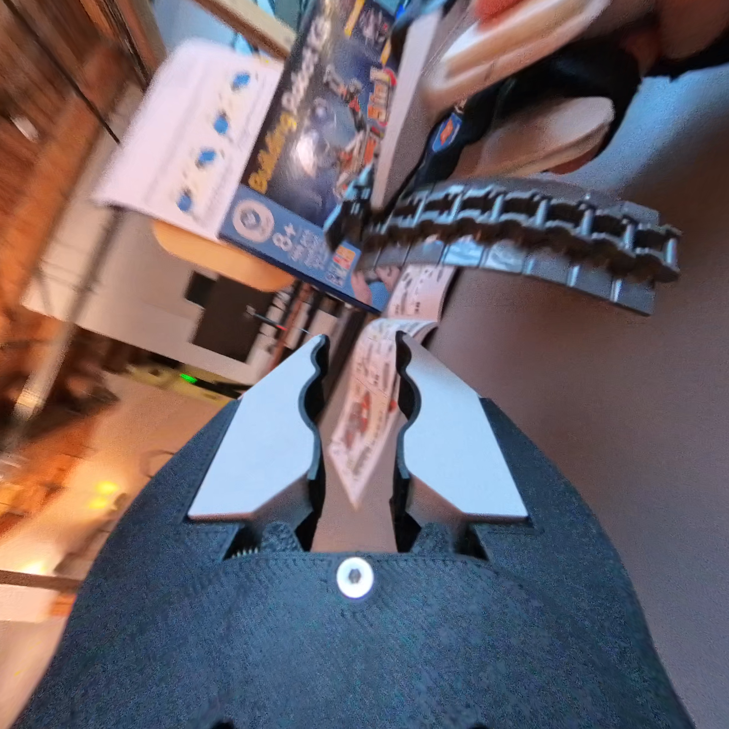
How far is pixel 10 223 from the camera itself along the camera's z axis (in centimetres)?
304.0

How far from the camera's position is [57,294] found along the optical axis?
369.3 cm

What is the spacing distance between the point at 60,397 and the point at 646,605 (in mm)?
6933

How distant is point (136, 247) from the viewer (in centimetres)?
385.6

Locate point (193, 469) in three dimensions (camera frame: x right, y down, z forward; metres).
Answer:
(-0.041, 0.025, 0.073)

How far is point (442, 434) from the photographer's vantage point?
8.2 cm

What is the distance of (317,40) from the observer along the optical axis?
341mm

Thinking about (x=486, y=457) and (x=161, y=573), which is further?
(x=486, y=457)

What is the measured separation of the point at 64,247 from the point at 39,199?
2.201ft

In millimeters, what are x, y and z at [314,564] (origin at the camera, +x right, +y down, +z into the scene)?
(-9, 34, 52)

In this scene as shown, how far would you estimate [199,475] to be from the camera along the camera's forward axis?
0.071 m

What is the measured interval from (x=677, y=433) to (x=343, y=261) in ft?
1.171

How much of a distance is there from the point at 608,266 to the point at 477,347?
0.135 meters

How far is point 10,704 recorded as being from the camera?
3.935m

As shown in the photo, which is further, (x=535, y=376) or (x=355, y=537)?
(x=355, y=537)

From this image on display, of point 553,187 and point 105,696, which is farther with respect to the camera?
point 553,187

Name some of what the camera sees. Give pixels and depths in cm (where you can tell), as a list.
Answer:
- grey table [572,473]
- open booklet [374,394]: 30.6 cm
- white instruction sheet [189,130]: 46.2 cm
- blue kit box [315,138]: 35.9 cm

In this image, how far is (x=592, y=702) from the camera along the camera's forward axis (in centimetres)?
3.8
